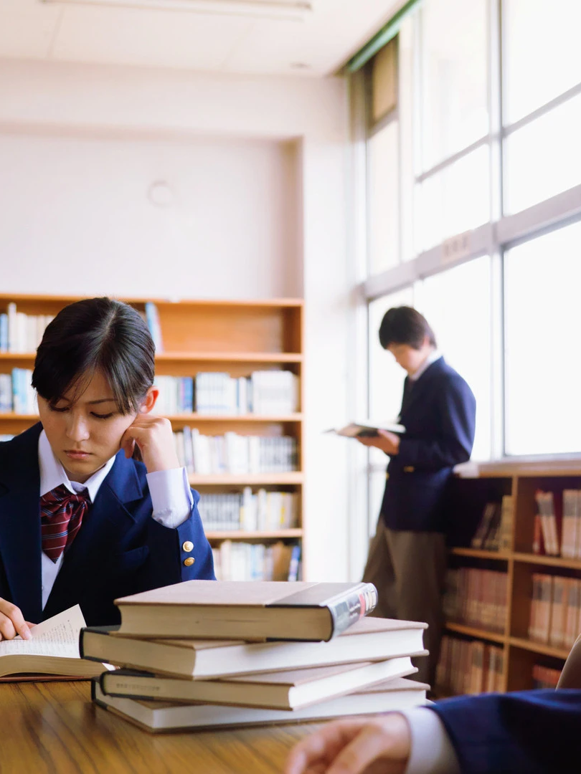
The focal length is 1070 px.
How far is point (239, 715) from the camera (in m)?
1.014
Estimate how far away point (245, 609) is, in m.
0.963
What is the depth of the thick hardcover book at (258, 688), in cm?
97.6
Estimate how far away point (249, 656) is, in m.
0.994
